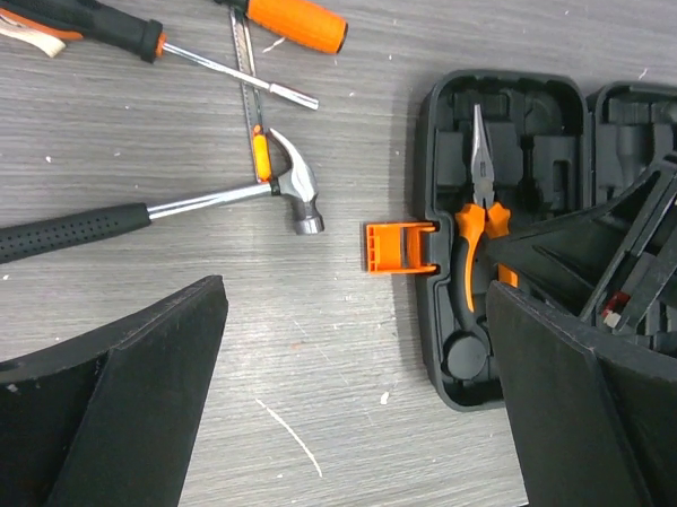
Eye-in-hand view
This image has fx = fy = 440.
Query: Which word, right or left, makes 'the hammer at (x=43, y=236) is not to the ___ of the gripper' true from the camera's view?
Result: right
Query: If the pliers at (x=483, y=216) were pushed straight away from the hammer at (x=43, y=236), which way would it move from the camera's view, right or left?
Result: right
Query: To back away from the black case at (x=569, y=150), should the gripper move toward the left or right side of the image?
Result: left
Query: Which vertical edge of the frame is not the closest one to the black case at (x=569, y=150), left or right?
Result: left
